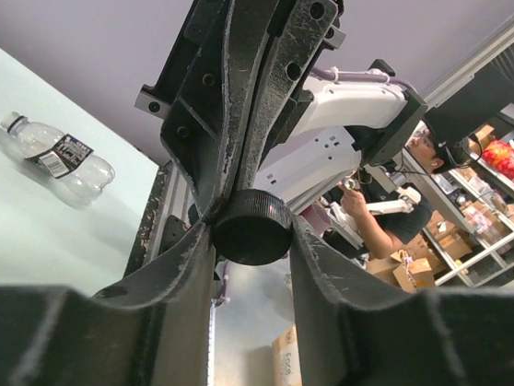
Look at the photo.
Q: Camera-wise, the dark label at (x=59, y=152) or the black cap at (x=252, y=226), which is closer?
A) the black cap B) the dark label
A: A
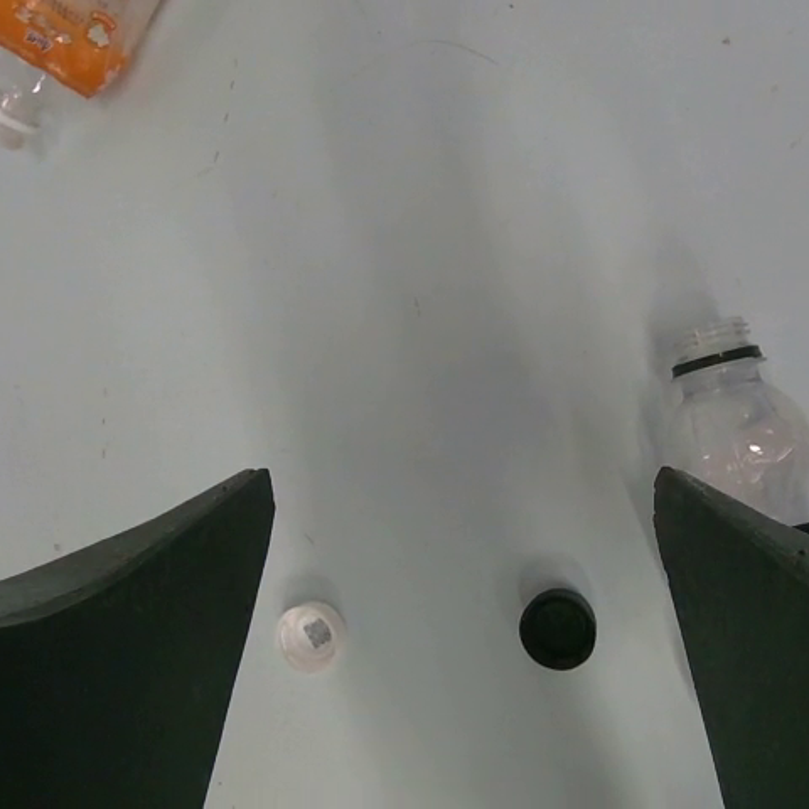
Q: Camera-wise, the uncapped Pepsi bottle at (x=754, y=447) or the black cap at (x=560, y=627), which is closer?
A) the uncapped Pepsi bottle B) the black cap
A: A
